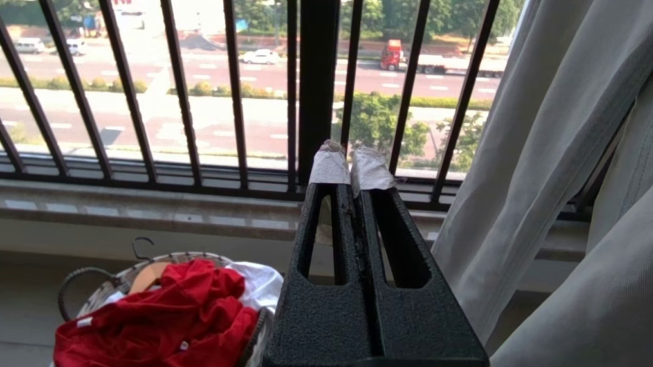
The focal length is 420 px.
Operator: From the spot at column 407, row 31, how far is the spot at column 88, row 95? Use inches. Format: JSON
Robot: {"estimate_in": 31.9}
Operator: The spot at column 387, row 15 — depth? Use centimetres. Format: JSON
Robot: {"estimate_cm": 85.3}
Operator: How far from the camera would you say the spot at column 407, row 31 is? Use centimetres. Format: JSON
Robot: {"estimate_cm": 87.5}
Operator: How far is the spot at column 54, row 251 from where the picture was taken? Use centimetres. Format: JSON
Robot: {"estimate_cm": 130.1}
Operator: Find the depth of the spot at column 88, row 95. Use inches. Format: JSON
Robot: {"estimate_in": 41.4}
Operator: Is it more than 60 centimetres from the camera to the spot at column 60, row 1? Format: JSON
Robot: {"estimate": true}
